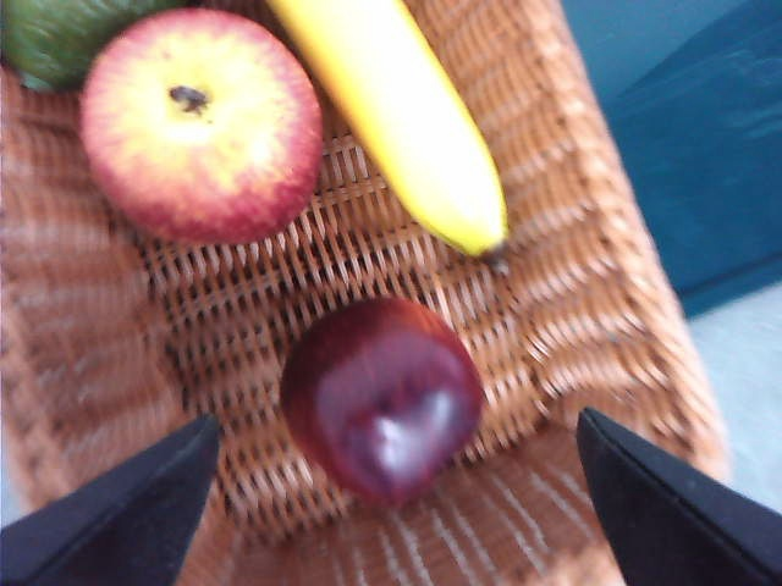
Q: When you look at this photo, can you tell me which of the two, the plum or the wicker basket, is positioned farther away from the camera that took it? Answer in JSON.
A: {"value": "wicker basket"}
Q: How far does the banana lie from the point of view of this shot (mm)? A rough figure will do. Answer in JSON.
A: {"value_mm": 184}
Q: Estimate the camera's range to the red-yellow apple. Measure in mm. A rough figure will do. Answer in JSON.
A: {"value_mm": 149}
Q: How far should the jaws open to grab the plum (mm)? A rough figure will do. Answer in JSON.
A: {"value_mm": 60}
